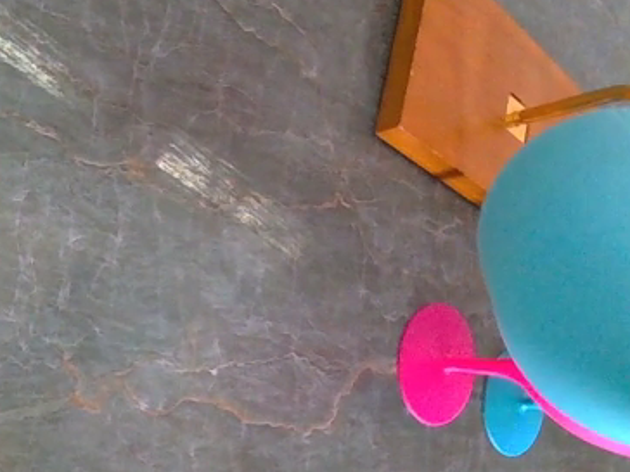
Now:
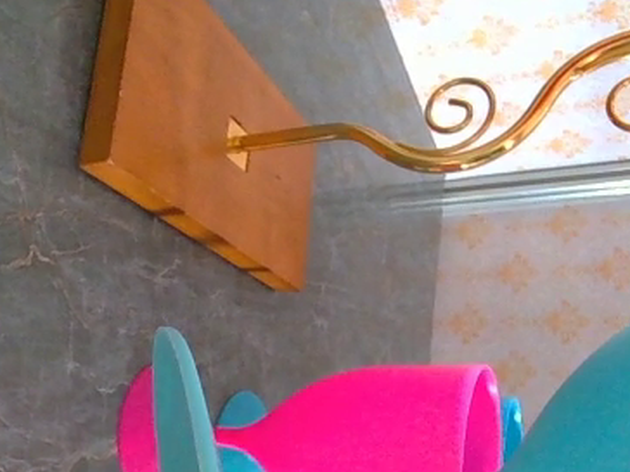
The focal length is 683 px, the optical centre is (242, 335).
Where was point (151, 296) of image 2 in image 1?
[432, 247]
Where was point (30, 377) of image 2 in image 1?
[331, 294]
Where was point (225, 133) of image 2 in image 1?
[505, 109]
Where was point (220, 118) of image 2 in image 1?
[500, 94]
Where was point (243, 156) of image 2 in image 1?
[522, 129]
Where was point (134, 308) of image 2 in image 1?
[416, 255]
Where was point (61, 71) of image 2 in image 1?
[364, 61]
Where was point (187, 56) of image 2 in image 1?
[470, 41]
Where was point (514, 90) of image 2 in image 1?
out of view
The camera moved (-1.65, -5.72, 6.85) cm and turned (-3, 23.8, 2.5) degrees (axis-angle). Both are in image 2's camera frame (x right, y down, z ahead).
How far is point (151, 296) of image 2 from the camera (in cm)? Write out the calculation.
In image 1: (432, 247)
Lens distortion: small
With the camera's turn undone = (432, 247) rotated by (3, -23.8, -2.5) degrees = (139, 211)
Parallax in y = 211 - 296 = -85 px
Pixels from centre = 211 - 335 = -124 px
Depth = (focal length * move down - pixels from centre * move ahead) / parallax = (683 * (-5.72) - (-124) * 6.85) / (-85) = (-3906.76 - (-849.4)) / (-85) = -3057.36 / (-85) = 36.0 cm
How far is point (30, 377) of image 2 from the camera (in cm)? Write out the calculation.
In image 1: (331, 294)
Lens distortion: small
With the camera's turn undone = (331, 294) rotated by (3, -23.8, -2.5) degrees = (38, 258)
Parallax in y = 258 - 377 = -119 px
Pixels from centre = 258 - 335 = -77 px
Depth = (focal length * move down - pixels from centre * move ahead) / parallax = (683 * (-5.72) - (-77) * 6.85) / (-119) = (-3906.76 - (-527.45)) / (-119) = -3379.31 / (-119) = 28.4 cm
